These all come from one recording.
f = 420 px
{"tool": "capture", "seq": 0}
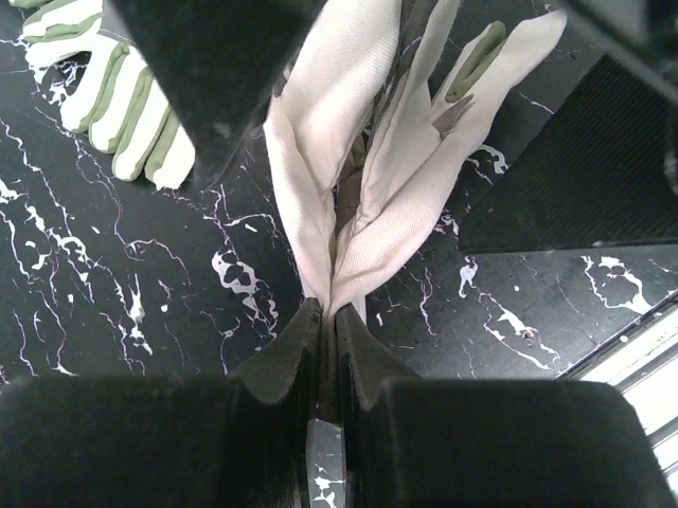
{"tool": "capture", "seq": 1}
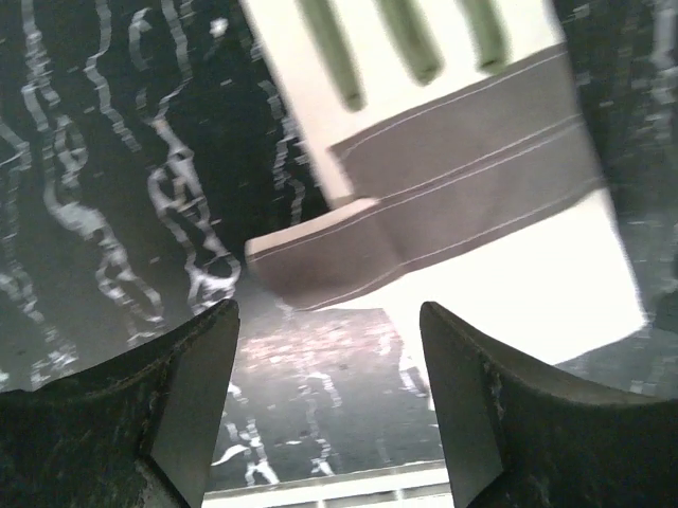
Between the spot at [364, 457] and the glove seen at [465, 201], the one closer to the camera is the glove seen at [465, 201].
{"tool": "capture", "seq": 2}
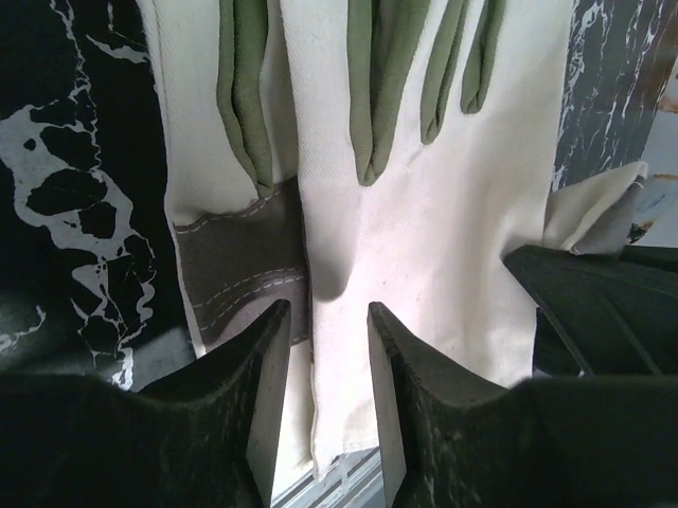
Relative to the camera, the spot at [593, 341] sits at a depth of 17.8 centimeters.
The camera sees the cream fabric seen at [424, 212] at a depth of 18.2 centimeters.
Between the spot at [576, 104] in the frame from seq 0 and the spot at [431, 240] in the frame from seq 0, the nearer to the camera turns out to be the spot at [576, 104] in the frame from seq 0.
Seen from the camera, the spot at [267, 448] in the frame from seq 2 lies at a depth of 9.0 centimeters.
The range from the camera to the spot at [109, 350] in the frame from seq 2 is 12.9 centimeters.
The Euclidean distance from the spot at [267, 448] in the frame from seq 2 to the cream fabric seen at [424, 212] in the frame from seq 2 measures 12.4 centimeters.
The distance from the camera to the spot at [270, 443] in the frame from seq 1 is 24.7 centimeters.
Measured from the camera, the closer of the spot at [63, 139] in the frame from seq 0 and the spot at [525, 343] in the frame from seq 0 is the spot at [525, 343] in the frame from seq 0.
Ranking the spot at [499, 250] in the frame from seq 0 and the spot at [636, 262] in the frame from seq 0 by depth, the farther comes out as the spot at [636, 262] in the frame from seq 0.
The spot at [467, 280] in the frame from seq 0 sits 26.1 centimeters from the camera.
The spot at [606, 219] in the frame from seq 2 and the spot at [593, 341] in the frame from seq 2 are 5.4 centimeters apart.
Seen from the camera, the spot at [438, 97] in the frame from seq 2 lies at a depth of 15.2 centimeters.
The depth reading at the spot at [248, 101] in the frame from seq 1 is 21.0 centimeters.
